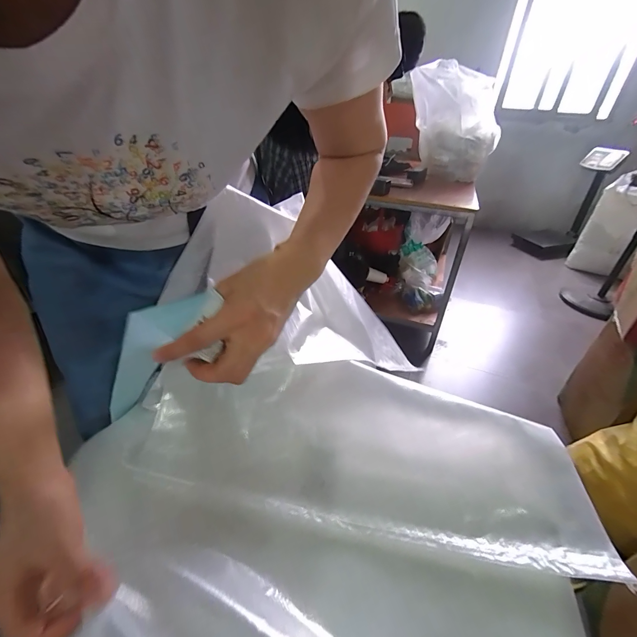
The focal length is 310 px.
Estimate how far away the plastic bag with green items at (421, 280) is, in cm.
157.7
